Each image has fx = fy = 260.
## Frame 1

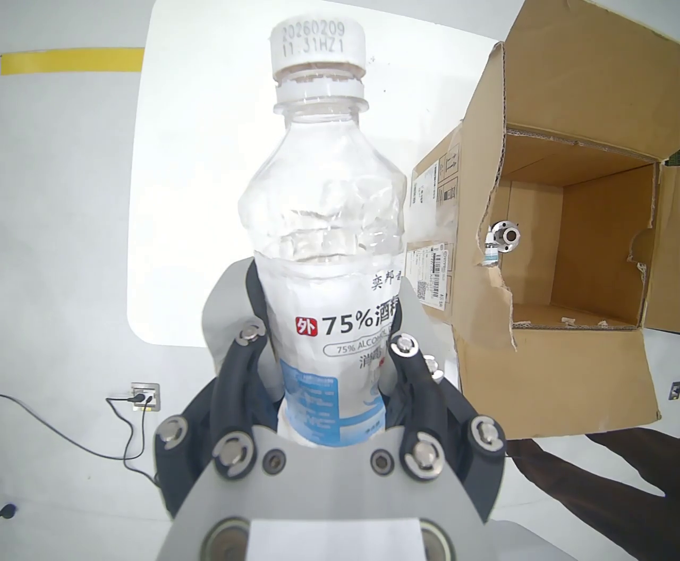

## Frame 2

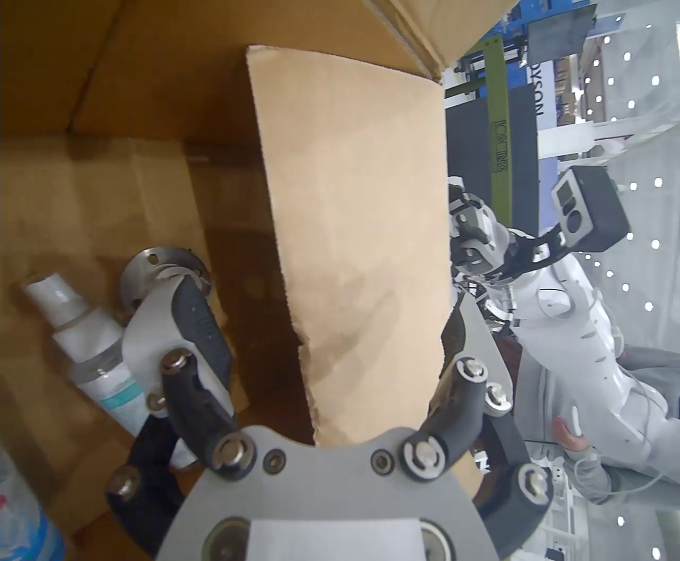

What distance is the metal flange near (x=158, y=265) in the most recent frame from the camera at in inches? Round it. 6 inches
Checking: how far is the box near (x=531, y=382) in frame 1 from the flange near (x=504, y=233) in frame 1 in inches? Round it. 8 inches
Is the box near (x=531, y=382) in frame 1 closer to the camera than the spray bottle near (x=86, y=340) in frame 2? no
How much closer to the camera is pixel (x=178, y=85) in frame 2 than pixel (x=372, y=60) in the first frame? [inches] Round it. 12 inches
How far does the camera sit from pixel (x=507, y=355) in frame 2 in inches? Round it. 30 inches
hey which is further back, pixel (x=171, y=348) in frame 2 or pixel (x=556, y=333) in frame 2 pixel (x=556, y=333) in frame 2
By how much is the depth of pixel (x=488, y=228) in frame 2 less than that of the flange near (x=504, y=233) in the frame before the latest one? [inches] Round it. 5 inches
